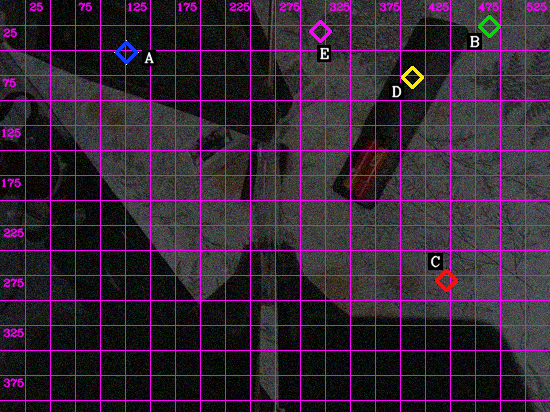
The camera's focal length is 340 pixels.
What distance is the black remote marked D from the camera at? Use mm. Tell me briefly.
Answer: Its depth is about 254 mm.
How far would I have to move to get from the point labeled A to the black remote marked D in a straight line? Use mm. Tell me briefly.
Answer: Around 214 mm.
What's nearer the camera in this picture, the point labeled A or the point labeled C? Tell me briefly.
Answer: The point labeled A is nearer.
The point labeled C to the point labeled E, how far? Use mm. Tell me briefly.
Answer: ~237 mm
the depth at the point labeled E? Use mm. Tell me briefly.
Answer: Estimated at 303 mm.
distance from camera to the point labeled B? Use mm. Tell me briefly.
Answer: Close to 248 mm.
